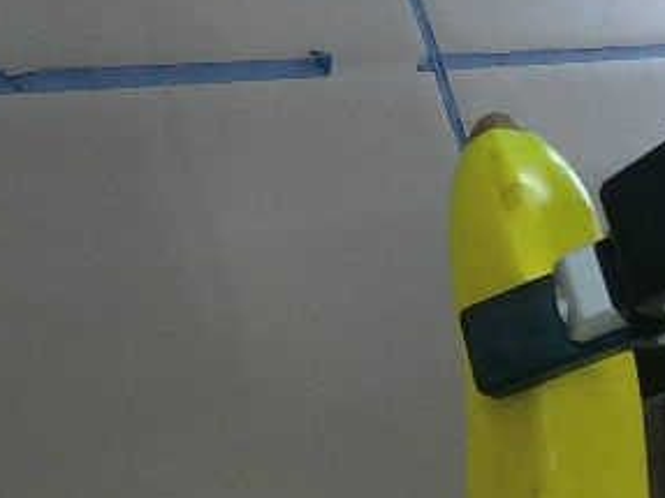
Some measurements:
Depth to the spot at pixel x=158, y=313, please. Tell me briefly.
=> Around 0.439 metres.
Depth to the spot at pixel x=93, y=459, please. Tell me briefly.
=> Around 0.400 metres.
Depth to the spot at pixel x=26, y=288, please. Tell me briefly.
=> Around 0.403 metres.
